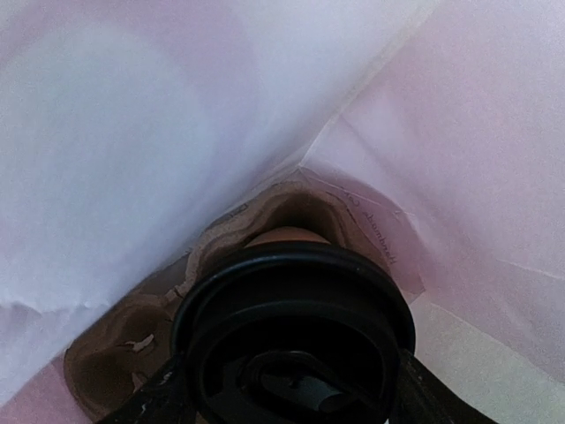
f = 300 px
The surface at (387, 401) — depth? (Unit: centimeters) It's roughly 8.2 cm from the lens.
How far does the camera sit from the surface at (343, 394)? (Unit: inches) It's about 3.2 in away.
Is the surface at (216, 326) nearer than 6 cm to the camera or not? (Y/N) N
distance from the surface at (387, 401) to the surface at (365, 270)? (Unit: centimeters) My estimate is 4.7 cm.
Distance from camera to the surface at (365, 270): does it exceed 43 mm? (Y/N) Y
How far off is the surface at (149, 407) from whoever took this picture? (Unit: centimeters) It's 6.1 cm away.
